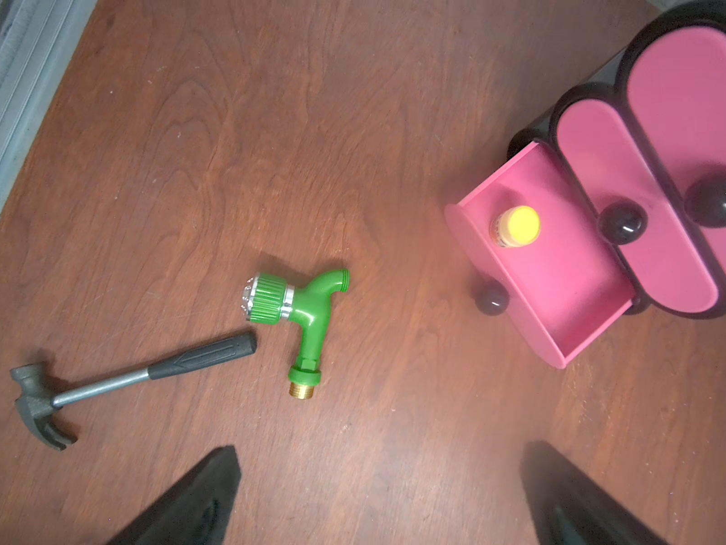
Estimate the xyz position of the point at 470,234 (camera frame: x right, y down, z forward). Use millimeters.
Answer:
(97, -32, 269)

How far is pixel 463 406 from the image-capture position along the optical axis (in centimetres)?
29.4

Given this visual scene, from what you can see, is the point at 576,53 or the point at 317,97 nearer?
the point at 317,97

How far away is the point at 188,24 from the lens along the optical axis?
0.284m

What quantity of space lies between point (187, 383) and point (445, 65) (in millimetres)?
369

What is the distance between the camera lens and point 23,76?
0.888ft

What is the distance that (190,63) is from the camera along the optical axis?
28.2 cm

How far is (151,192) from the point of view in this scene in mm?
271

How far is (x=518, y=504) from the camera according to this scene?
0.970 ft

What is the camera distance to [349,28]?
0.301 metres

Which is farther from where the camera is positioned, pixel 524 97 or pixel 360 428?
pixel 524 97

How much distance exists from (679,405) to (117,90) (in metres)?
0.637

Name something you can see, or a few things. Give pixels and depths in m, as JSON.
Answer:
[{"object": "green tap", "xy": [307, 307], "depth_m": 0.254}, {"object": "pulled-out bottom drawer", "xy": [567, 292], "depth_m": 0.302}]

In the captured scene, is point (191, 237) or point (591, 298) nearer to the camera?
point (191, 237)

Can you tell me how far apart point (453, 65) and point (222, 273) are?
0.295m

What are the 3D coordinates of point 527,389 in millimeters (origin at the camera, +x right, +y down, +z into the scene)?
(172, 114, 303)

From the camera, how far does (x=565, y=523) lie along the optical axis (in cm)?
7.1

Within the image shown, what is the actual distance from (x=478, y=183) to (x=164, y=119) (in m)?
0.291
